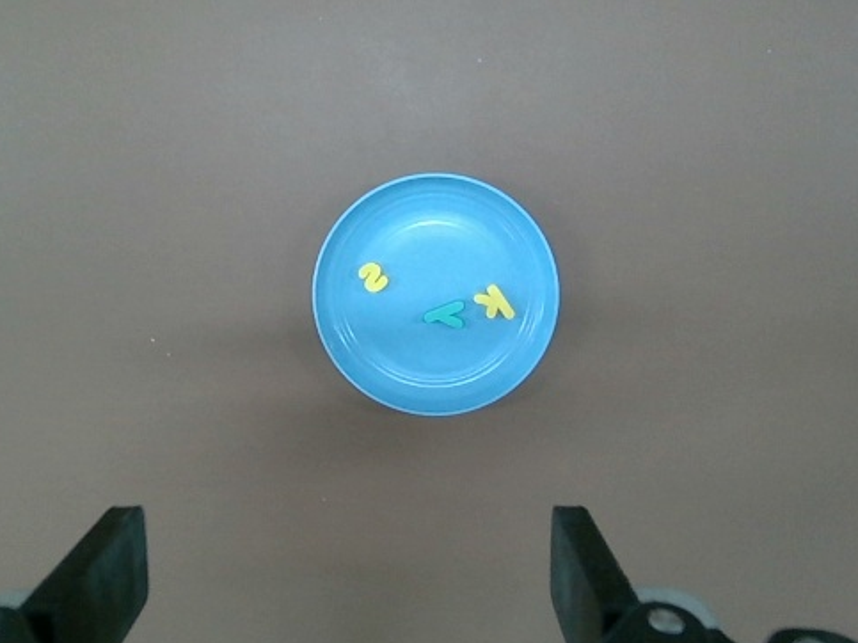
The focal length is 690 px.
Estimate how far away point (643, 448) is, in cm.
58.8
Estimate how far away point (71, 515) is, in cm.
60.6
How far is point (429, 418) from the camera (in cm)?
58.9
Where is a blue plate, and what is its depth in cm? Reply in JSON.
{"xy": [434, 272], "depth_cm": 56.9}
